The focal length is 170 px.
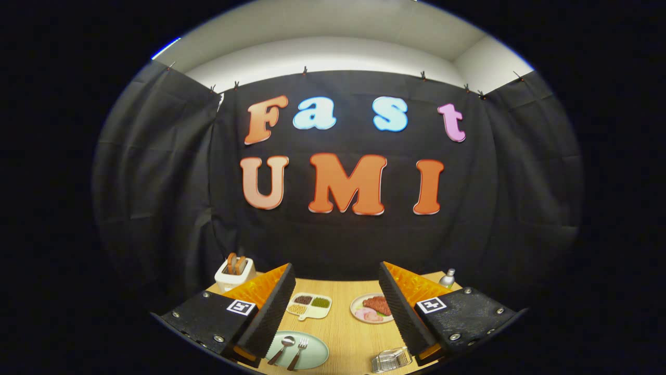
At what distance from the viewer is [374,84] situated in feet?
2.377

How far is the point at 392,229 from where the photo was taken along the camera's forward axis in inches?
30.27

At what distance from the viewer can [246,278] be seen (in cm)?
44.2

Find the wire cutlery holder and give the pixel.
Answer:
(391, 360)

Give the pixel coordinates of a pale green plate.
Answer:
(316, 355)

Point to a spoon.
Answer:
(286, 343)

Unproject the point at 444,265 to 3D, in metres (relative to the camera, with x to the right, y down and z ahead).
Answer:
(0.617, 0.471, 0.761)

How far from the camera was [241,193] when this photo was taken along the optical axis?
0.826 m

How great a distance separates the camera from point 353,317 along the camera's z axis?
43.8 centimetres

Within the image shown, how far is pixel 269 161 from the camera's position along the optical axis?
791 millimetres

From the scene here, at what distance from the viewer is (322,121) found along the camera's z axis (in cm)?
75.5

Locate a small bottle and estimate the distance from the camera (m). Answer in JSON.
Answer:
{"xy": [447, 278], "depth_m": 0.442}

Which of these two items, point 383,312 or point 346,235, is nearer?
point 383,312

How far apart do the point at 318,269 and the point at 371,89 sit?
1.121m

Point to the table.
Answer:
(343,323)

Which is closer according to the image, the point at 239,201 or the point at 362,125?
the point at 362,125

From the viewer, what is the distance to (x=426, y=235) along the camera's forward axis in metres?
0.760

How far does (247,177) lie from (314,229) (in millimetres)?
469

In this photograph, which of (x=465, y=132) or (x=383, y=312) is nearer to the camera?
(x=383, y=312)

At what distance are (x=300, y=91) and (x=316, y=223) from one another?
0.811 meters

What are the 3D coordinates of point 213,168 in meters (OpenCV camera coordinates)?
(-0.731, -0.174, 0.801)

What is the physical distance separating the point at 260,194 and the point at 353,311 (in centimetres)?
74.0
